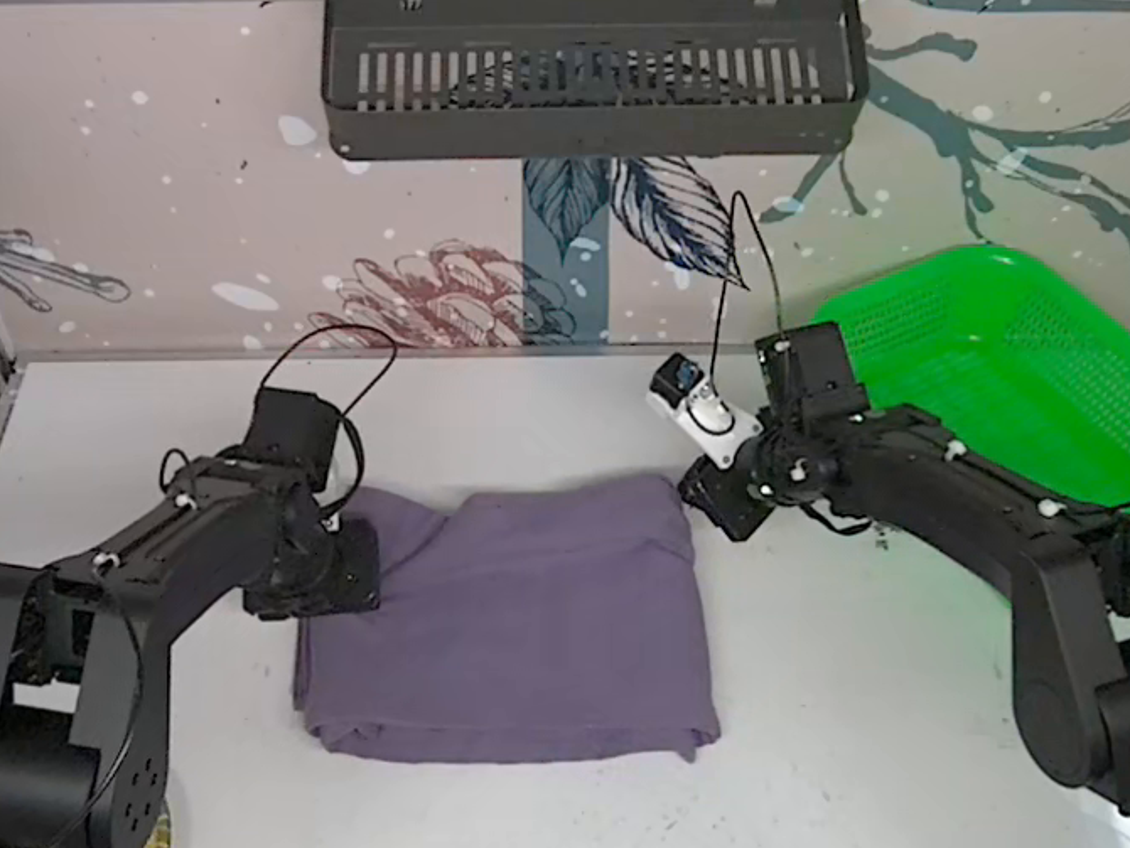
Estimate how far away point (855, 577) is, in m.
1.057
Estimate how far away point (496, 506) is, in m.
1.039
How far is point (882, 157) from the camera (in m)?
1.136
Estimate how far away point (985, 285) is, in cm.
119.5
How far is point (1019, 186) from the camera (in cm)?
115.3
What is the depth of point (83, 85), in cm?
107.8
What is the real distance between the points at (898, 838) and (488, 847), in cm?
30.7
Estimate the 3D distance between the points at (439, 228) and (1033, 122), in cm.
55.3
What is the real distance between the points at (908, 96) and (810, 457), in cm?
43.9
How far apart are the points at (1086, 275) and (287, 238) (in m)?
0.790
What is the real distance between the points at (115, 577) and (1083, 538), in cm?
49.1
